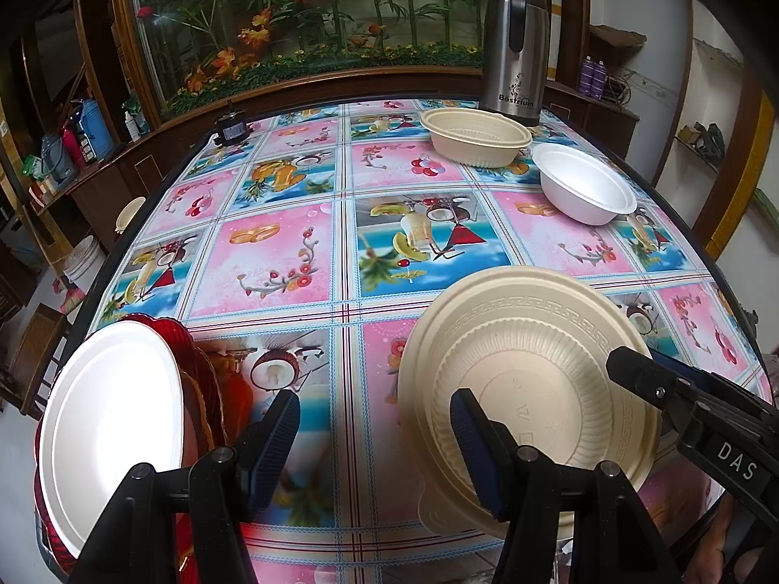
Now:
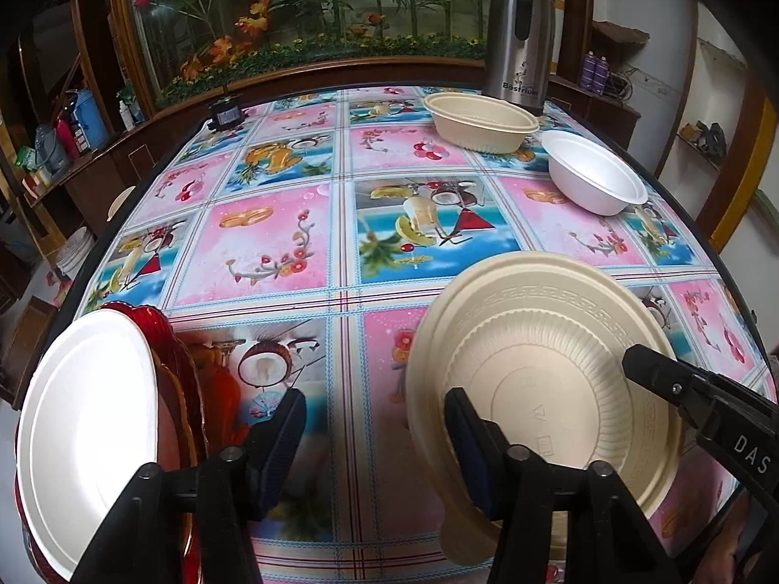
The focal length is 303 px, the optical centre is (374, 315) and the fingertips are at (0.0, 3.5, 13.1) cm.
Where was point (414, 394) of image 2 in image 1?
[405, 396]
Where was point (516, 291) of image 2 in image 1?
[503, 301]
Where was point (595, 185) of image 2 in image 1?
[583, 198]
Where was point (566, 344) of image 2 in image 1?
[552, 350]
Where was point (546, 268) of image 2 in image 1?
[530, 281]
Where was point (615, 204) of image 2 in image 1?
[604, 214]
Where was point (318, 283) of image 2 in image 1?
[322, 297]
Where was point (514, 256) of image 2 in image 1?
[500, 271]
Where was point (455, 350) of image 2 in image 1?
[443, 356]
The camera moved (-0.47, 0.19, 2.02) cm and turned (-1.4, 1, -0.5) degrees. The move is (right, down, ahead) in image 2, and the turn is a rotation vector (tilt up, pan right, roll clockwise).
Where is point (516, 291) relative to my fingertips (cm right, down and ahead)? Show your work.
Same point in image 1: (503, 301)
Lens distortion: too large to triangulate
Depth ≈ 14.4 cm
Right of the camera ≈ 7.4 cm
Down from the camera ≈ -1.2 cm
From the fingertips = (right, down, depth) - fingertips = (7.4, -1.2, 14.4) - (0.0, 3.5, 13.1) = (7.4, -4.7, 1.3) cm
Between the fingers? no
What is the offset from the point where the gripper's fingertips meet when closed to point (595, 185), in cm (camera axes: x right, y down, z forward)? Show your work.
Same point in image 1: (583, 198)
Lens distortion: too large to triangulate
Depth ≈ 19.0 cm
Right of the camera ≈ 19.0 cm
Down from the camera ≈ -11.2 cm
From the fingertips = (right, down, depth) - fingertips = (19.0, -11.2, 19.0) - (0.0, 3.5, 13.1) = (19.0, -14.7, 5.9) cm
Between the fingers? no
